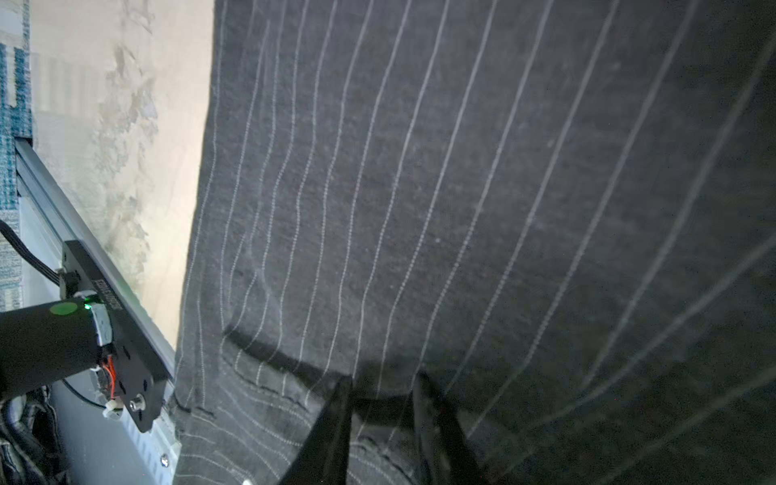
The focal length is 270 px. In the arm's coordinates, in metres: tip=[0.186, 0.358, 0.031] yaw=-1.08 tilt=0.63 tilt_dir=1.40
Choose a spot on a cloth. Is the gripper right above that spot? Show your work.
Cloth: at (486, 199)
Going straight down, the gripper lands at: (380, 395)
Offset right in the image ~ 0.032 m
Offset up in the image ~ 0.062 m
Image right, in the arm's axes = (cos(yaw), sin(yaw)) = (cos(-1.08), sin(-1.08)) = (0.471, -0.882)
Image up, in the arm's axes = (-sin(yaw), cos(yaw)) = (0.882, 0.471)
Move = offset right * image right + offset up * image up = 0.032 * (0.471, -0.882) + 0.062 * (0.882, 0.471) = (0.070, 0.001) m
New position = tip + move = (0.186, 0.358) + (0.070, 0.001) = (0.256, 0.359) m
Distance to move = sqrt(0.070**2 + 0.001**2) = 0.070 m
Lined up (within 0.02 m)? 0.070 >= 0.02, so no
